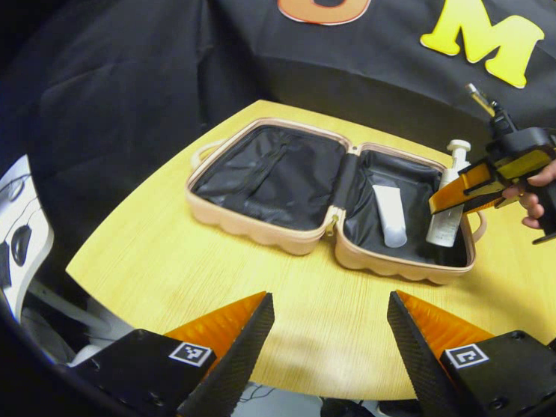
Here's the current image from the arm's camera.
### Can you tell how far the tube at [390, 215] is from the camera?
Looking through the camera, the tube at [390, 215] is about 36.1 centimeters away.

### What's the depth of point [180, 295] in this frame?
Point [180, 295] is at a depth of 27.1 centimeters.

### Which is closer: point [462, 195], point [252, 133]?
Weighing point [462, 195] against point [252, 133] for camera distance, the nearer is point [462, 195].

